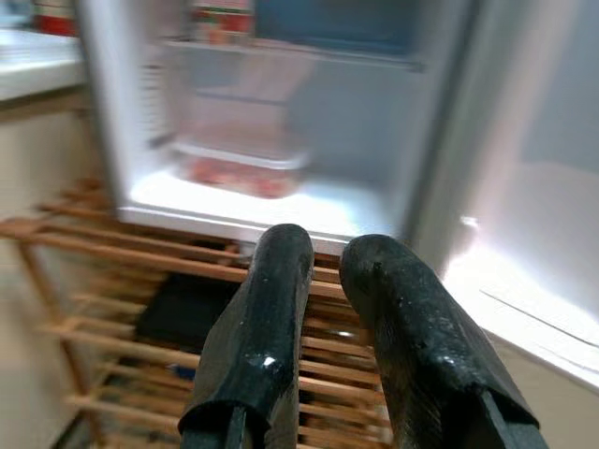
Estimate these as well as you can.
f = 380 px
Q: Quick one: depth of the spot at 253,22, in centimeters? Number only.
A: 48.7
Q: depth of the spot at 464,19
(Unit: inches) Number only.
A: 12.0
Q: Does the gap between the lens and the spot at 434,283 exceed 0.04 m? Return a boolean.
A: true
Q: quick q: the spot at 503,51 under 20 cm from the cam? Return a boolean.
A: false
